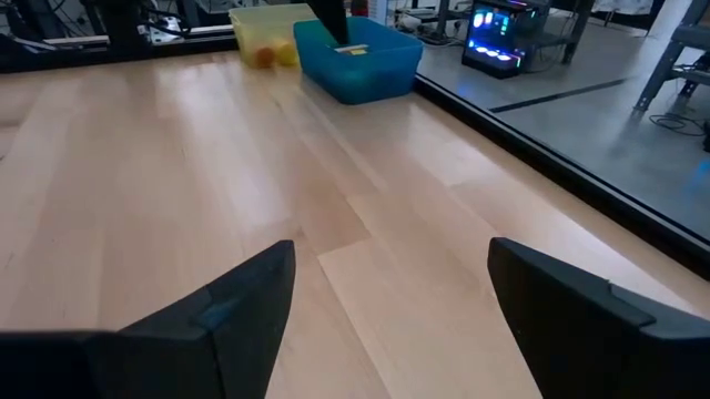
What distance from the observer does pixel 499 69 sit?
3160mm

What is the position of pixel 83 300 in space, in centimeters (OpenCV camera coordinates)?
(-17.7, 6.6, 23.2)

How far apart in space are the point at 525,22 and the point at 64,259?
3.560 metres

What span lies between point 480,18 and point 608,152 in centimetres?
174.5

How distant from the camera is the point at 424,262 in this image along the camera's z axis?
0.265 meters

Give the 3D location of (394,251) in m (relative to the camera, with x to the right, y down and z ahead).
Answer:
(0.030, 0.039, 0.273)

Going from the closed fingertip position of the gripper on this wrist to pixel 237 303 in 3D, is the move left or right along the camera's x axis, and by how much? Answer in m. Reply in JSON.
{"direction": "left", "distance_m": 0.033}

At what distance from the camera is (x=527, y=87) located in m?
2.960

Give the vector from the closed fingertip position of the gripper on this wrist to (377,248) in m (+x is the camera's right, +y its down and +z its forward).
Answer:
(0.007, 0.019, 0.164)

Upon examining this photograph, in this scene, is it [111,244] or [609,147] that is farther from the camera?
[609,147]

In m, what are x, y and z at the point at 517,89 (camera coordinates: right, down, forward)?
(1.333, -0.909, 2.936)

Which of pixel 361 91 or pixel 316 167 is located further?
pixel 361 91

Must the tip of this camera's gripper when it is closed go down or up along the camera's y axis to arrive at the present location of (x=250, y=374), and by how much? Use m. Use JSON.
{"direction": "down", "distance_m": 0.018}

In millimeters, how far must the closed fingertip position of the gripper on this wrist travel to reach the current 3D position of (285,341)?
134

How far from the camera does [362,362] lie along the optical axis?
0.205 metres

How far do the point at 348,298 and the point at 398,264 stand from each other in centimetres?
4.7

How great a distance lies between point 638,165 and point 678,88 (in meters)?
1.596

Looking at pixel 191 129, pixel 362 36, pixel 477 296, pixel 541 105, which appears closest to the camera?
pixel 477 296

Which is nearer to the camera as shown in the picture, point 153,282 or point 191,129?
point 153,282

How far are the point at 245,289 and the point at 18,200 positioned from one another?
0.360 meters

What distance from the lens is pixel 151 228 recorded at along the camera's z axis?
0.286m

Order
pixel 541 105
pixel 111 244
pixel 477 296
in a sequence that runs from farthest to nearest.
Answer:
pixel 541 105, pixel 111 244, pixel 477 296

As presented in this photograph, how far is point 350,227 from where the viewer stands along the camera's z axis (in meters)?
0.292

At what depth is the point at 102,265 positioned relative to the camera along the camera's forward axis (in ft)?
0.838

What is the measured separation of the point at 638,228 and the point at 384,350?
0.244 metres

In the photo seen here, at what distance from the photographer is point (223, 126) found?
42.4 cm

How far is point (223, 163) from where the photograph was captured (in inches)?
14.22
